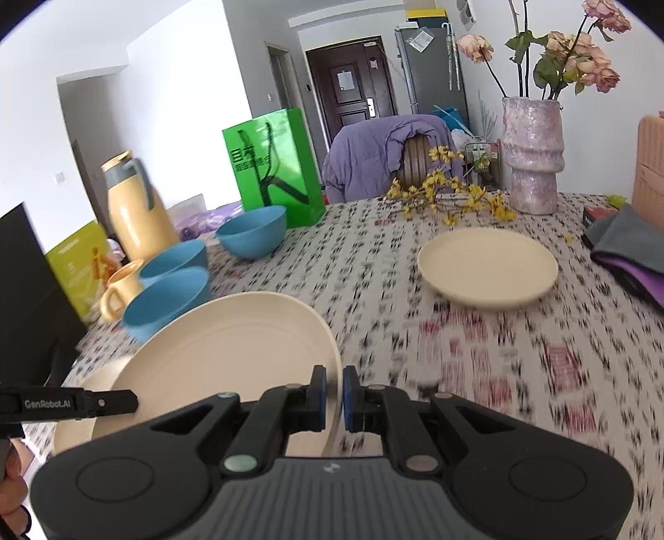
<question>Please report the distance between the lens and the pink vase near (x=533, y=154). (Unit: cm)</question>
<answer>I'd say 44.3 centimeters.</answer>
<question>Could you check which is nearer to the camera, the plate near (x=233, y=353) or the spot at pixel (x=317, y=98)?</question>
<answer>Pretty sure it's the plate near (x=233, y=353).</answer>
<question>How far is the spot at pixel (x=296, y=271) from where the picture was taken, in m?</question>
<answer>0.515 meters.</answer>
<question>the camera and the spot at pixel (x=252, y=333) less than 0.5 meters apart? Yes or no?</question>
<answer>Yes.</answer>
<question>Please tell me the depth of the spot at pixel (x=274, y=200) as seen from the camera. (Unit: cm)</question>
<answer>67.0 centimeters.</answer>
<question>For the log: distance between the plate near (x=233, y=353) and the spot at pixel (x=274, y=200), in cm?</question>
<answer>roughly 54.1 centimeters</answer>
